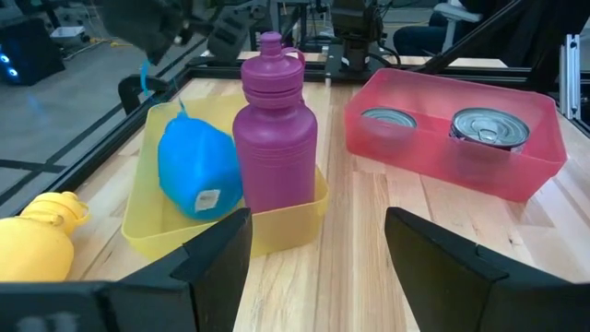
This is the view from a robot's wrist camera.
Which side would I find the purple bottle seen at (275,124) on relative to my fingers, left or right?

left

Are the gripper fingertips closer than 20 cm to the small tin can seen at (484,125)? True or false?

False

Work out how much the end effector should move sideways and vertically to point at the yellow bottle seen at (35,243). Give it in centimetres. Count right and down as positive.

(-23.7, 9.3)

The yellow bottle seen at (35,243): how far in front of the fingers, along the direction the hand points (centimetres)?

12.1

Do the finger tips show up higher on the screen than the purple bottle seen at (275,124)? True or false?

False

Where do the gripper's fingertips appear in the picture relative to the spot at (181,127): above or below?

Below

